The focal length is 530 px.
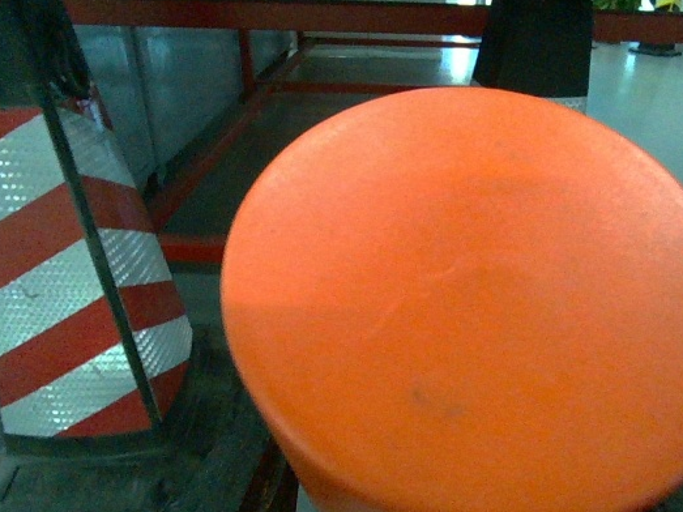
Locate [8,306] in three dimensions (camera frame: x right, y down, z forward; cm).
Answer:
(-35.3, 5.4, 57.9)

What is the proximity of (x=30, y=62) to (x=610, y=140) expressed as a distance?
1.842 feet

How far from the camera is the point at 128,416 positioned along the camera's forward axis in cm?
66.2

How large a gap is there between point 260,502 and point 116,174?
2.011 feet

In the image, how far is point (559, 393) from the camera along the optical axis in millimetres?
64

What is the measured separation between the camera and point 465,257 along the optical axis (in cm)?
7.1

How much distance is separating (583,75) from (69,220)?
56.0 cm

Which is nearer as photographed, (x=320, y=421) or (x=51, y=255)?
(x=320, y=421)

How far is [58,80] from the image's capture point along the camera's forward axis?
52.7 cm

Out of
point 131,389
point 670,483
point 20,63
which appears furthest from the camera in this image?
point 131,389

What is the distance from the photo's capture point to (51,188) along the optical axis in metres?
0.54

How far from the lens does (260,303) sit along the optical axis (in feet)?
0.23

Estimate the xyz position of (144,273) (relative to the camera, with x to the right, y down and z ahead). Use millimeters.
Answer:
(-246, 22, 672)

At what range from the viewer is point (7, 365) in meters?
0.61

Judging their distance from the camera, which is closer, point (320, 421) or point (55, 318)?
point (320, 421)

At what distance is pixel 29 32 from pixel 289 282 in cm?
54.7

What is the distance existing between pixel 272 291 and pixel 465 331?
0.03 meters

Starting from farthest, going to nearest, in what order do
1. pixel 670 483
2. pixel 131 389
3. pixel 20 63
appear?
pixel 131 389, pixel 20 63, pixel 670 483

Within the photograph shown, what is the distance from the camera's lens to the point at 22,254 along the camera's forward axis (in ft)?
1.85

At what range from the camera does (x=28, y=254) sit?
1.849ft

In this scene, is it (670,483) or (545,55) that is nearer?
(670,483)

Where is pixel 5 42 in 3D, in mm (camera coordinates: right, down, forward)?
(-300, -192, 491)

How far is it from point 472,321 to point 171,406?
73.2 cm
